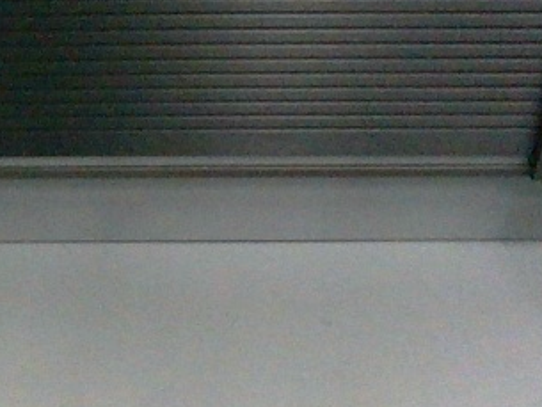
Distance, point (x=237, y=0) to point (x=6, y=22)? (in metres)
0.342

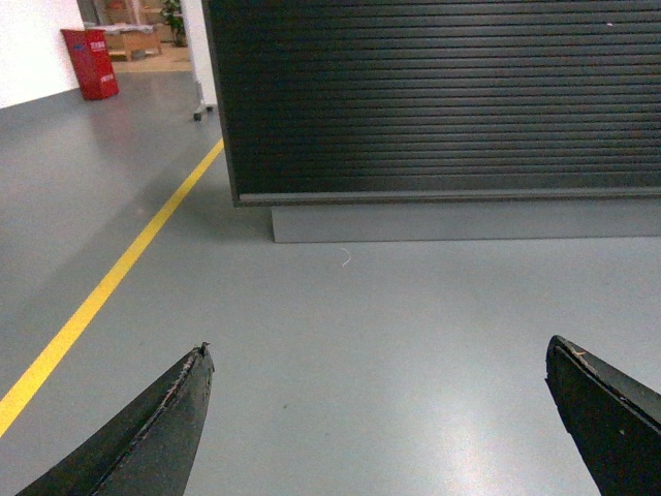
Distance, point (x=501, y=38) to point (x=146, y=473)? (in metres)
1.122

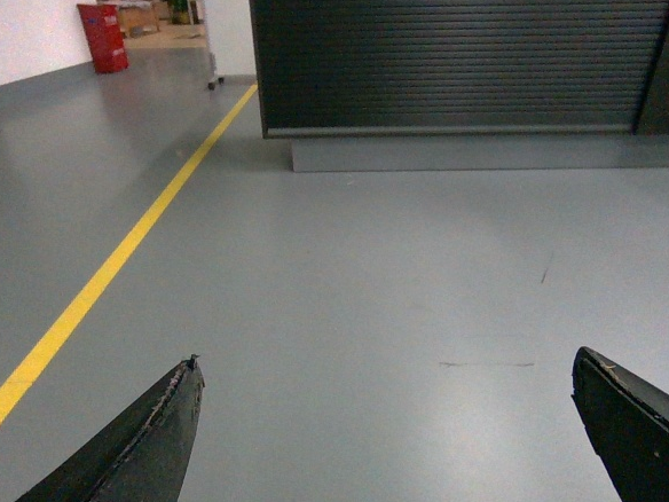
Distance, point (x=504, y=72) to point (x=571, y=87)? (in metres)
0.243

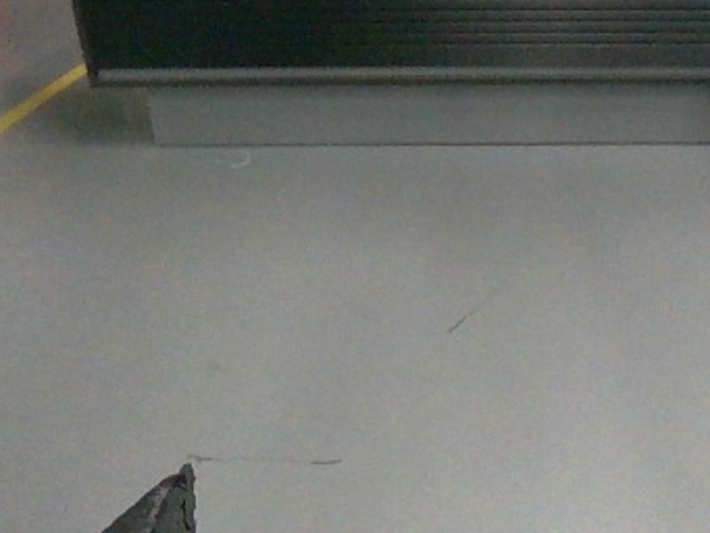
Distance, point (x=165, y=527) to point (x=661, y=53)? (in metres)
1.749

